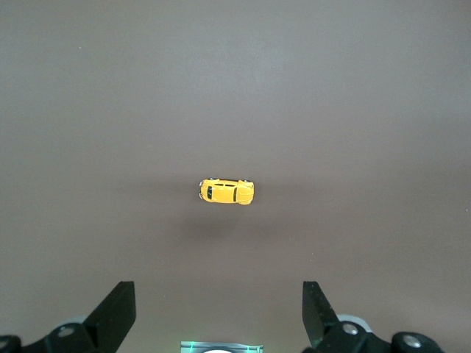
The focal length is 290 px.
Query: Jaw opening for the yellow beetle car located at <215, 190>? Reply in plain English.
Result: The yellow beetle car located at <215, 190> measures 0.045 metres across.
